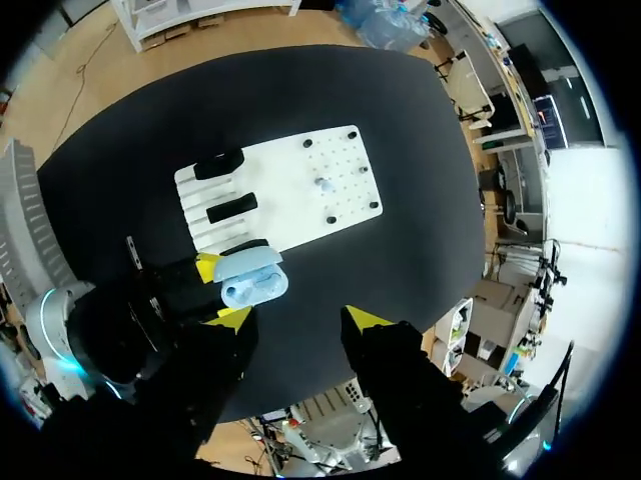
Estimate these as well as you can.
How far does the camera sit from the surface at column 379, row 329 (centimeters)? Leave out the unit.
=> 8.7
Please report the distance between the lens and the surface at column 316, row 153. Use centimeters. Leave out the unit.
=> 30.4
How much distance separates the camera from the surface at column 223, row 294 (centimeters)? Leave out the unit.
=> 13.7
